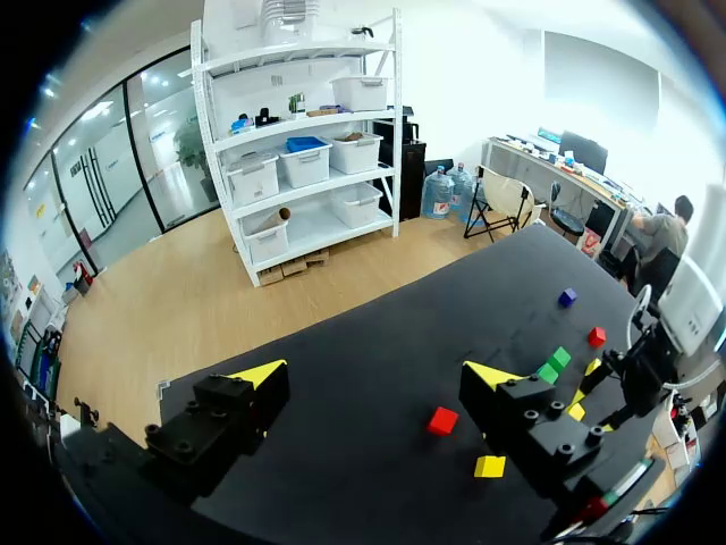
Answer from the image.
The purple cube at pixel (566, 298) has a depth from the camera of 0.409 m.
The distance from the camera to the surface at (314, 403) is 0.305 m.
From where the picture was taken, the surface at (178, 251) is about 1.797 m away.
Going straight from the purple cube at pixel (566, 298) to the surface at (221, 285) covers 1.874 m.
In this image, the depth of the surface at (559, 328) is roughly 0.379 m.
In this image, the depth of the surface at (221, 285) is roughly 1.481 m.
